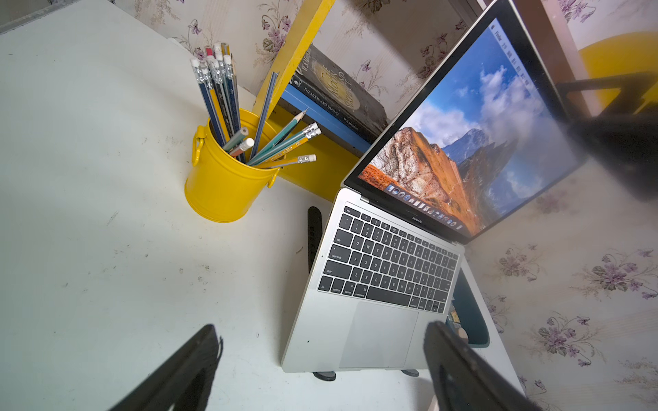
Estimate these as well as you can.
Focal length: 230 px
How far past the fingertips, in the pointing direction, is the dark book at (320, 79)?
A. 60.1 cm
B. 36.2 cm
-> B.
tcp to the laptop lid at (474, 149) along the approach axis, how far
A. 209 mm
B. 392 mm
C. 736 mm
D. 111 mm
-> A.
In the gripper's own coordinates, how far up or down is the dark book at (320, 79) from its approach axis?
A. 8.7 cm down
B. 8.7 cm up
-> B.
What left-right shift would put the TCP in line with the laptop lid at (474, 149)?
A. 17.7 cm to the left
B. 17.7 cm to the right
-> B.
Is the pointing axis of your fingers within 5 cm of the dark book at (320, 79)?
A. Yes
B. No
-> B.
